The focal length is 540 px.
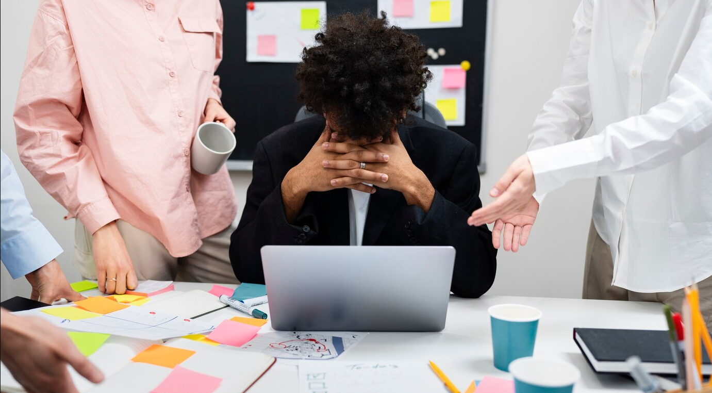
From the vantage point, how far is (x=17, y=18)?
102 inches

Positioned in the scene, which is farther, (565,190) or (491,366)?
(565,190)

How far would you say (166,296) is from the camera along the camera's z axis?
126cm

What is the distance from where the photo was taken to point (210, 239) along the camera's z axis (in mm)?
1698

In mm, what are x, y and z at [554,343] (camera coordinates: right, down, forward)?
(363, 268, 979)

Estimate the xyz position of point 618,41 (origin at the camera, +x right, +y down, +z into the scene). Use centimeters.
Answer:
(63, -37, 129)

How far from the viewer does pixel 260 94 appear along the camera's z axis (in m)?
2.51

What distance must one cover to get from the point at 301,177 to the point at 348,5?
1402 mm

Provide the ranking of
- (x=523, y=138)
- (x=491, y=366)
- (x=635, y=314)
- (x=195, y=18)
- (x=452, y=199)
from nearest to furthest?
(x=491, y=366) → (x=635, y=314) → (x=452, y=199) → (x=195, y=18) → (x=523, y=138)

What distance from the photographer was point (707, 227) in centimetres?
115

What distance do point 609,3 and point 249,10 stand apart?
1644mm

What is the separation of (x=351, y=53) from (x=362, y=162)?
24 centimetres

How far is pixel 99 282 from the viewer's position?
130cm

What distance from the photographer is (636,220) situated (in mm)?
1252

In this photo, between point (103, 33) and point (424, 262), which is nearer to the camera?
point (424, 262)

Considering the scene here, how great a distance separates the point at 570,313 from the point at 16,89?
275 cm

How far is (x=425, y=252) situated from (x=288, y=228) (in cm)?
46

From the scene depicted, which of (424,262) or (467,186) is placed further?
(467,186)

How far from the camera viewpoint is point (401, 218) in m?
1.32

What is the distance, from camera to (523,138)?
2451mm

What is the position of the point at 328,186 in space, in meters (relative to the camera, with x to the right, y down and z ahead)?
(-0.07, -0.02, 1.26)

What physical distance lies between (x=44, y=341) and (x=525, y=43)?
2.26m

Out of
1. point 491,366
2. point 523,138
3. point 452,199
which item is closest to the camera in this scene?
point 491,366
